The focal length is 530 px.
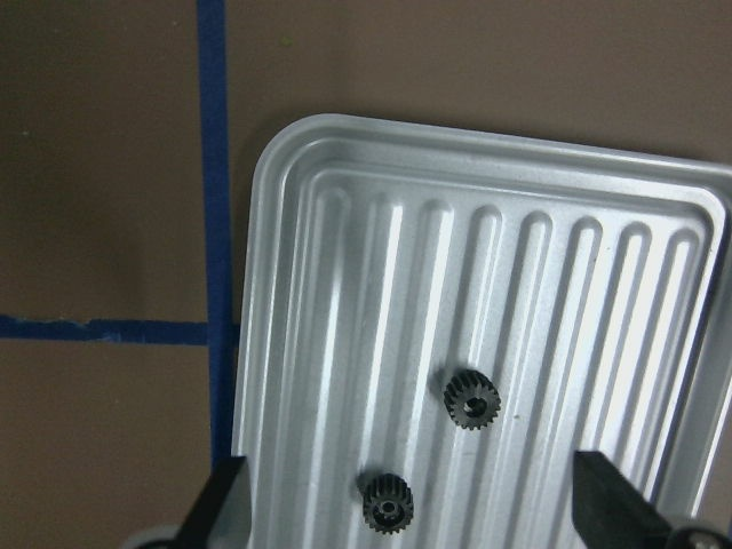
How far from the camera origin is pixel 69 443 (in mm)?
226

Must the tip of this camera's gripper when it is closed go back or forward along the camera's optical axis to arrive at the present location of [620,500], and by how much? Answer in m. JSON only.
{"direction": "back", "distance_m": 0.042}

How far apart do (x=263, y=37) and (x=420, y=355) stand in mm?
137

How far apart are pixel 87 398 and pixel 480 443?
0.550ft

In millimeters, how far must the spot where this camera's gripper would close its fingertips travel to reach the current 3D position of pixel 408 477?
79

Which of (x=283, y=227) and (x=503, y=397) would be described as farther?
(x=503, y=397)

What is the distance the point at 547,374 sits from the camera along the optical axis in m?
0.225

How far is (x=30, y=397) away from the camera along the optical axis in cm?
22.1

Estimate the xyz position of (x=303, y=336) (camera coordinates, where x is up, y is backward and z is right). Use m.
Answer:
(-0.025, -0.217, -0.026)

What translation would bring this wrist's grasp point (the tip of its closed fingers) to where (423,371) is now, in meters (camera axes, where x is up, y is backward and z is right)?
(0.017, -0.062, 0.011)

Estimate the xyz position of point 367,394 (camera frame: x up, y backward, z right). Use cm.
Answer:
(-5.0, -22.4, 0.0)

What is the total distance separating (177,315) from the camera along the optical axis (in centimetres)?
21.5

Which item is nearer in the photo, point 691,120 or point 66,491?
point 691,120

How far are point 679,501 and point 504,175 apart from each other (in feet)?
0.550

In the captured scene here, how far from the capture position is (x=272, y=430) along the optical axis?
0.225 meters

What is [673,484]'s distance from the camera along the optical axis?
237 millimetres

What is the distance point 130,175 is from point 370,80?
9.7 centimetres

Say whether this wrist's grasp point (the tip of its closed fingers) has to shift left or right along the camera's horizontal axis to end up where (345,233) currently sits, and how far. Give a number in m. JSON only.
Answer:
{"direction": "left", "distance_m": 0.021}

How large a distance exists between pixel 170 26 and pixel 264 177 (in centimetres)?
6.4

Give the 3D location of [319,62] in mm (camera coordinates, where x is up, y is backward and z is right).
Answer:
(78, -196, -18)

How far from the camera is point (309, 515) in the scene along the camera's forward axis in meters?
0.235

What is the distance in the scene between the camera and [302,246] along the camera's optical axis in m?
0.209

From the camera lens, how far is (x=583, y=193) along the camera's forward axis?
208 mm

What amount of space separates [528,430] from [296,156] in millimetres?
151
